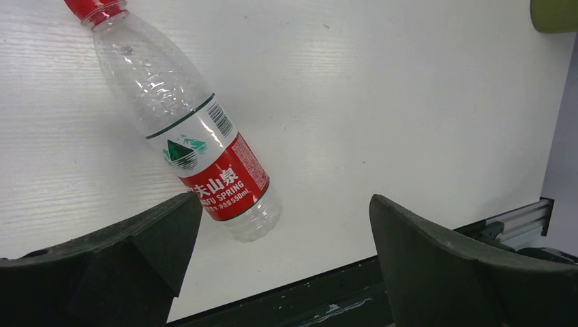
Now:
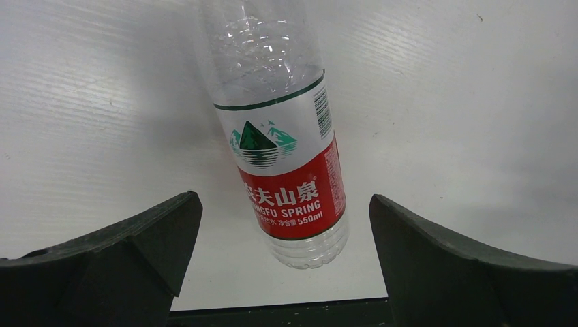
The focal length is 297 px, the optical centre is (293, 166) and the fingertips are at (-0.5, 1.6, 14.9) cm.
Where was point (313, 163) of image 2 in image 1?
[224, 155]
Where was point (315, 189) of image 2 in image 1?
[234, 173]
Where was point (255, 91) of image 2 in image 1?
[165, 118]
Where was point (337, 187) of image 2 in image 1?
[253, 169]
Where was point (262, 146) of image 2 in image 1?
[184, 153]
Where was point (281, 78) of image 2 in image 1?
[179, 105]
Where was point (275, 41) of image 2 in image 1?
[168, 84]
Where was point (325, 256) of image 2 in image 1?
[266, 222]
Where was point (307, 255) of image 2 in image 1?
[251, 225]
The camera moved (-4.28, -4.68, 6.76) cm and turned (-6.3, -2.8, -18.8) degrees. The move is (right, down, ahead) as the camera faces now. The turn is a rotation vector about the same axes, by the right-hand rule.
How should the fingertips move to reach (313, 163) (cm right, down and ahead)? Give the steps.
Same point in image 1: (224, 155)
Lens distortion: small
Corrected for the turn = (224, 155) rotated by (6.3, 2.8, 18.8) degrees = (251, 103)
Shift in x = 251 - 313 = -62 px
Pixels from centre = 251 - 293 = -42 px
Depth = (focal length * move right - pixels from centre * move ahead) / shift = (297 * (-4.28) - (-42) * 6.76) / (-62) = (-1271.16 - (-283.92)) / (-62) = -987.24 / (-62) = 15.9 cm
Right of the camera = (x - centre x) * depth / focal length = (313 - 293) * 15.9 / 297 = 1.1 cm
Down from the camera = (y - centre y) * depth / focal length = (163 - 166) * 15.9 / 297 = -0.2 cm
From the fingertips = (right, down, depth) - fingertips = (1.1, -0.2, 15.9) - (-0.5, 1.6, 14.9) = (1.6, -1.8, 1.0) cm
Would closing now pinch that exact spot? no
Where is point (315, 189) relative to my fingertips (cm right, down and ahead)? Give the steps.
Same point in image 1: (234, 173)
Lens distortion: small
Corrected for the turn = (234, 173) rotated by (6.3, 2.8, 18.8) degrees = (255, 124)
Shift in y = 124 - 189 = -65 px
Pixels from centre = 124 - 166 = -42 px
Depth = (focal length * move down - pixels from centre * move ahead) / shift = (297 * (-4.68) - (-42) * 6.76) / (-65) = (-1389.96 - (-283.92)) / (-65) = -1106.04 / (-65) = 17.0 cm
Right of the camera = (x - centre x) * depth / focal length = (315 - 293) * 17.0 / 297 = 1.3 cm
Down from the camera = (y - centre y) * depth / focal length = (189 - 166) * 17.0 / 297 = 1.3 cm
From the fingertips = (right, down, depth) - fingertips = (1.3, 1.3, 17.0) - (-0.5, 1.6, 14.9) = (1.8, -0.3, 2.1) cm
Would closing now pinch that exact spot? no
